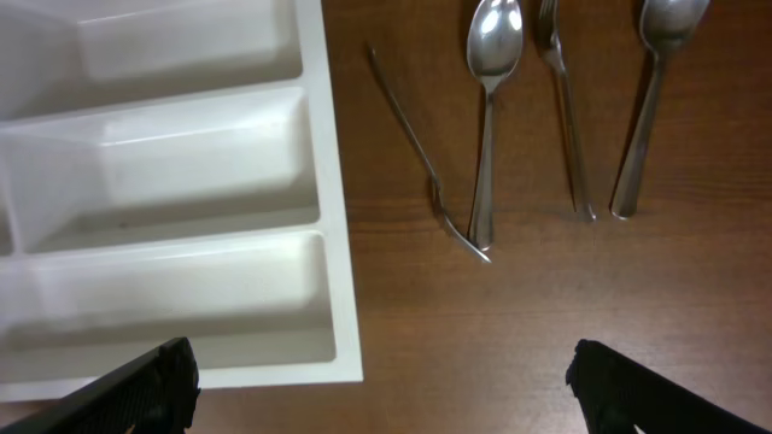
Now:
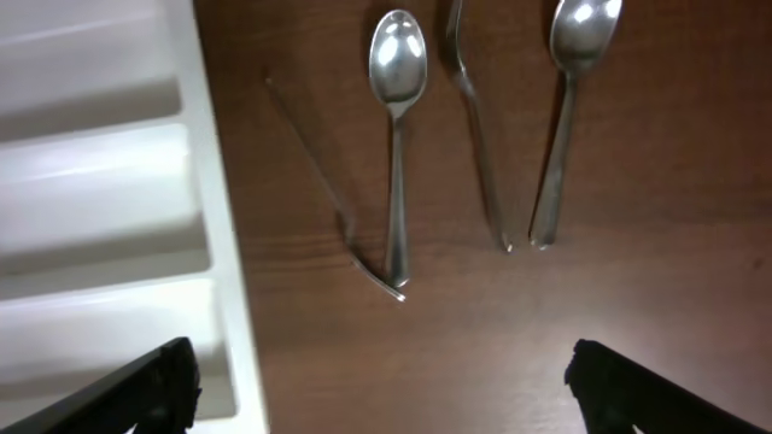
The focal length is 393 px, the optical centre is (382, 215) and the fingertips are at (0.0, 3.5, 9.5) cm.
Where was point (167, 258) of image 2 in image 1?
[270, 215]
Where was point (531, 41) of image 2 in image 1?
[620, 22]
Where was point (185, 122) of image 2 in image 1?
[303, 86]
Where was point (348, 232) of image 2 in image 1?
[437, 198]
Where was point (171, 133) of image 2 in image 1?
[289, 95]
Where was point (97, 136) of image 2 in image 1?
[216, 98]
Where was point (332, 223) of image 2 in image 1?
[423, 189]
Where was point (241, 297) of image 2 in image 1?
[347, 249]
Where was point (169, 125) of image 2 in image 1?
[287, 89]
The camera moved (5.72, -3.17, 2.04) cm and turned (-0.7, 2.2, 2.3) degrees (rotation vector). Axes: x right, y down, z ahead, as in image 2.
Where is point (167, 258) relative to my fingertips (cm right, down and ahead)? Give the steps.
Match in image 1: (270, 215)
Lens distortion: small
With the camera's turn undone = (270, 215) rotated by (0.7, -2.2, -2.3) degrees = (253, 215)
Disparity in x = 253 − 167 = 86 px
Pixels from centre = 253 − 382 = -129 px
Depth = (focal length × move right − pixels from centre × move ahead) / disparity = (393 × 5.72 − (-129) × 2.04) / 86 = (2247.96 − (-263.16)) / 86 = 2511.12 / 86 = 29.2 cm
Right of the camera ≈ -16.2 cm
Down from the camera ≈ 3.2 cm
Offset = (right, down, depth) − fingertips = (-16.2, 3.2, 29.2) − (0.0, 3.5, 9.5) = (-16.2, -0.3, 19.7) cm
Between the fingers? no
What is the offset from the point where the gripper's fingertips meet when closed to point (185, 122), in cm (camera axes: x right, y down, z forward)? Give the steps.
Match in image 1: (303, 86)
Lens distortion: small
With the camera's turn undone = (303, 86) rotated by (0.7, -2.2, -2.3) degrees = (282, 83)
Disparity in x = 282 − 185 = 97 px
Pixels from centre = 282 − 382 = -100 px
Depth = (focal length × move right − pixels from centre × move ahead) / disparity = (393 × 5.72 − (-100) × 2.04) / 97 = (2247.96 − (-204)) / 97 = 2451.96 / 97 = 25.3 cm
Right of the camera ≈ -12.8 cm
Down from the camera ≈ -6.1 cm
Offset = (right, down, depth) − fingertips = (-12.8, -6.1, 25.3) − (0.0, 3.5, 9.5) = (-12.8, -9.6, 15.8) cm
Between the fingers? no
